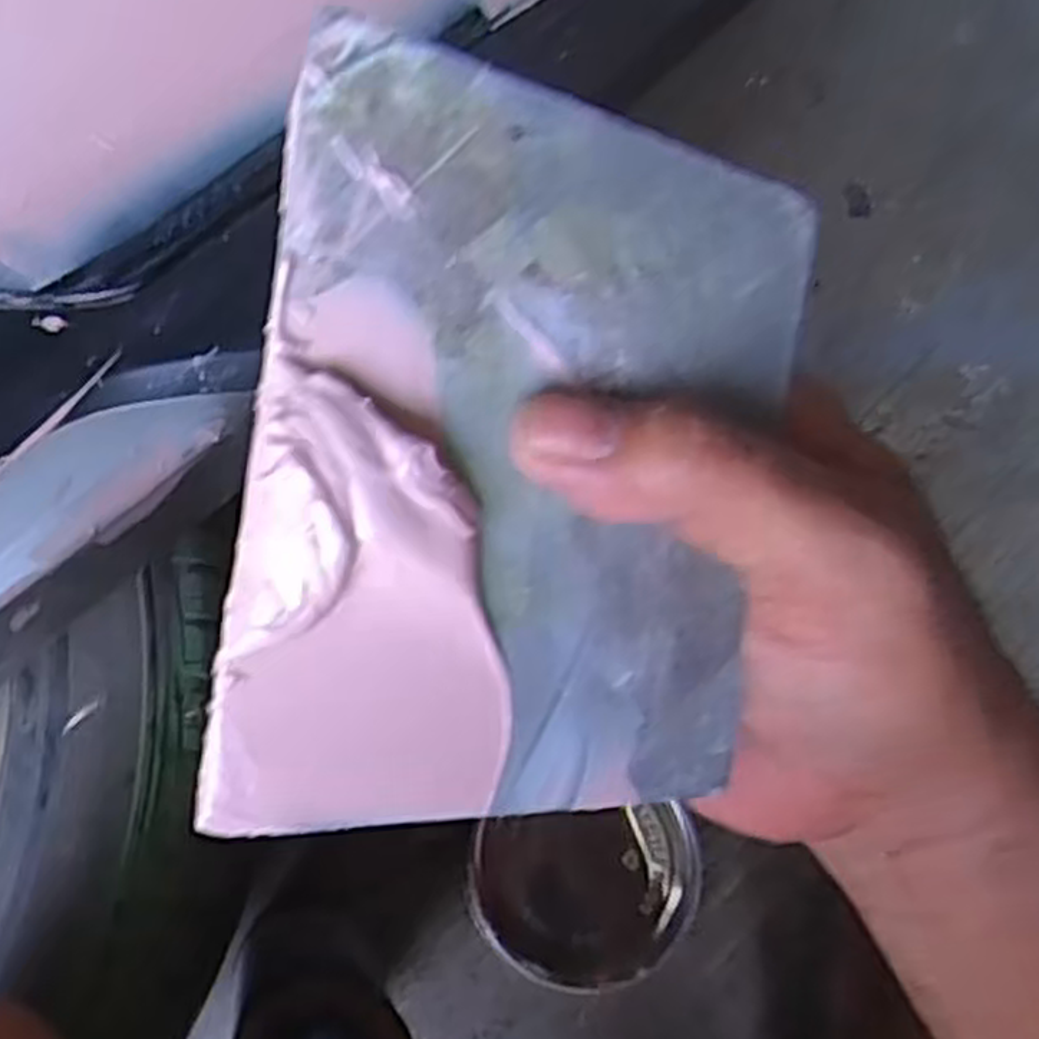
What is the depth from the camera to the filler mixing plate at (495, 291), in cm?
19.4
